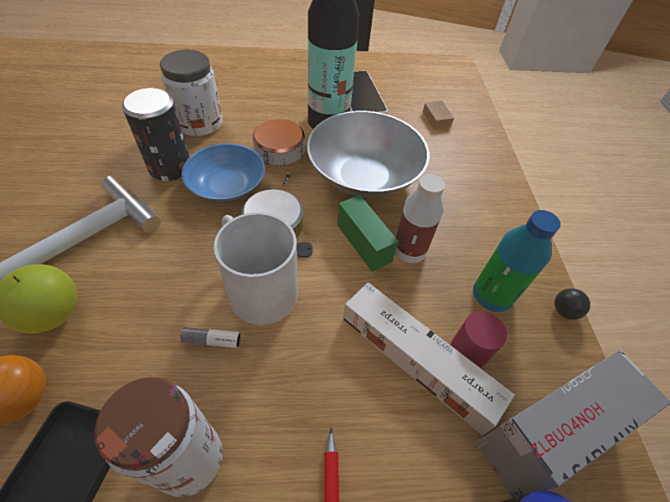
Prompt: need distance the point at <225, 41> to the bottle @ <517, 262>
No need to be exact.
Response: Approx. 212 cm

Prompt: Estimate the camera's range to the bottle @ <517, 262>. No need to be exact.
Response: Approx. 45 cm

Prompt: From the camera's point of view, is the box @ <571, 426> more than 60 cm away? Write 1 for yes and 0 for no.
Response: 0

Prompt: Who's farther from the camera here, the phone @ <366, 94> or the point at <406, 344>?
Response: The phone @ <366, 94>

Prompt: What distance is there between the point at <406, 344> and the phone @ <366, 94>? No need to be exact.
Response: Approx. 53 cm

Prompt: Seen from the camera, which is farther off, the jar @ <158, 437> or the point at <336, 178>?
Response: The point at <336, 178>

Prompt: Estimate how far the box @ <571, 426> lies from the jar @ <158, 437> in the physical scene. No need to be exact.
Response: Approx. 34 cm

